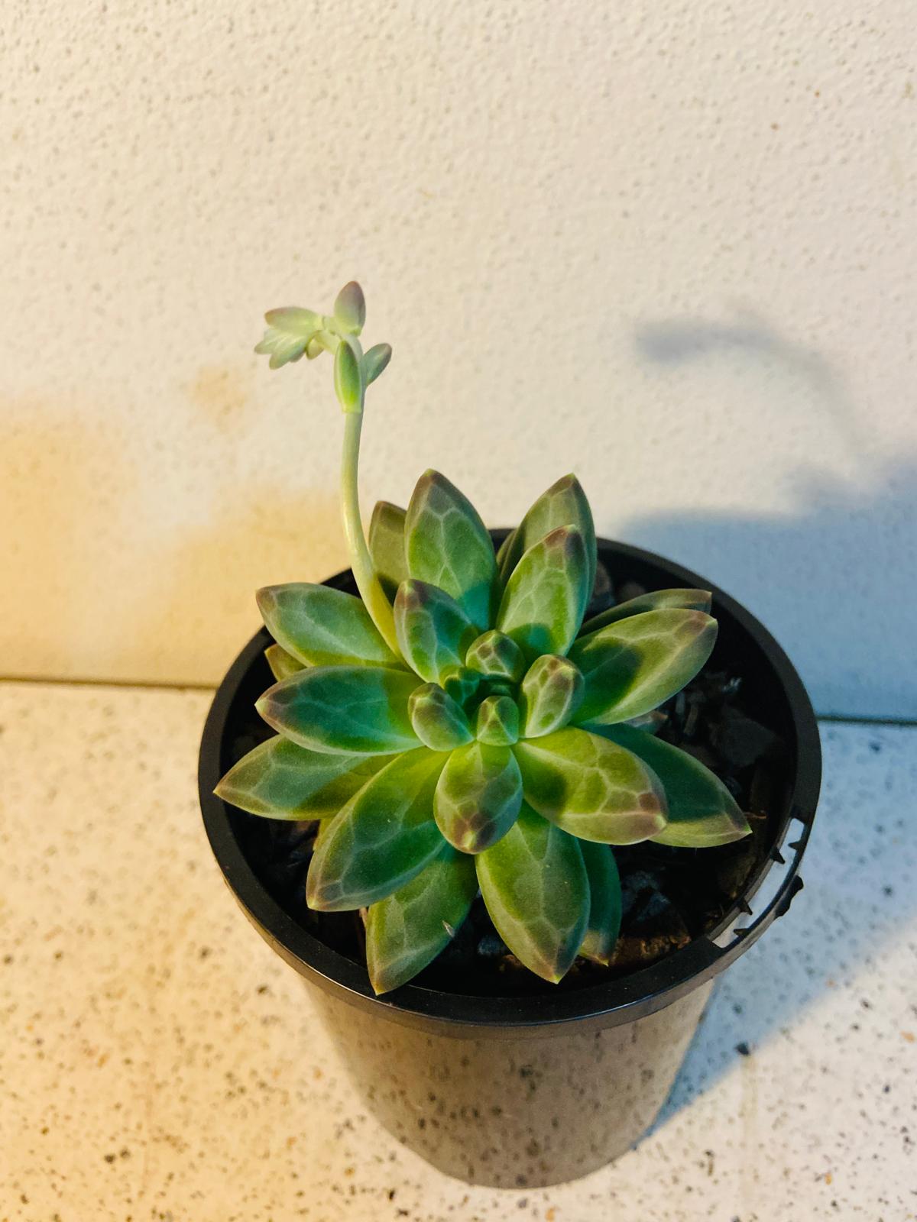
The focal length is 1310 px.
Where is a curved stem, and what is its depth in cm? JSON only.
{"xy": [358, 537], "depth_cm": 25.2}
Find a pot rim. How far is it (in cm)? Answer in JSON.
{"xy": [541, 1005], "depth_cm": 23.7}
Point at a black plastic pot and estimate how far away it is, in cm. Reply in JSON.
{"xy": [542, 1042], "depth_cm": 25.0}
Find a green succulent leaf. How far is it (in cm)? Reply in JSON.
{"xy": [537, 893], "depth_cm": 23.4}
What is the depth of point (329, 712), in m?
0.241
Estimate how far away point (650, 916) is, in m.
0.259
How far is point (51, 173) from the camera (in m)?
0.304
